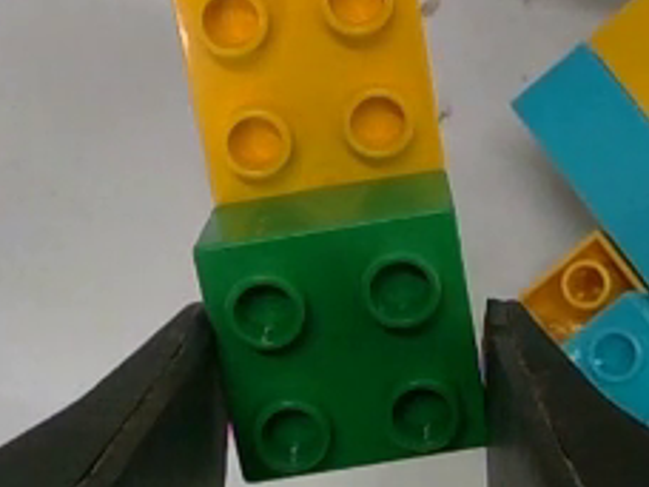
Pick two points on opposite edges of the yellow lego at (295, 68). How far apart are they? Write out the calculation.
Real size ~ 3.0 cm
Opposite edges: (192, 85), (425, 47)
Size in pixels = sqrt((425 - 192)**2 + (85 - 47)**2) = 236 px
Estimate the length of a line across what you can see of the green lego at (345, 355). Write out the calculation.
Real size ~ 3.3 cm
Opposite edges: (317, 193), (364, 462)
Size in pixels = sqrt((364 - 317)**2 + (462 - 193)**2) = 273 px
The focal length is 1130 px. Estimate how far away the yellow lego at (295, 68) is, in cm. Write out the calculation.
Distance = focal length * real size / size in pixels = 1130 * 3.0 / 236 = 14.4 cm
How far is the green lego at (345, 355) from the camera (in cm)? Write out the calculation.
Distance = focal length * real size / size in pixels = 1130 * 3.3 / 273 = 13.7 cm
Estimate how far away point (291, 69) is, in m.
0.144
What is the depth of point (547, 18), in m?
0.254
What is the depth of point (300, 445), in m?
0.135
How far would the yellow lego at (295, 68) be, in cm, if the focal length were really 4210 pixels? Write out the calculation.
Distance = focal length * real size / size in pixels = 4210 * 3.0 / 236 = 53.5 cm
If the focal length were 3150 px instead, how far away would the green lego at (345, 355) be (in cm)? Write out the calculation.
Distance = focal length * real size / size in pixels = 3150 * 3.3 / 273 = 38.1 cm
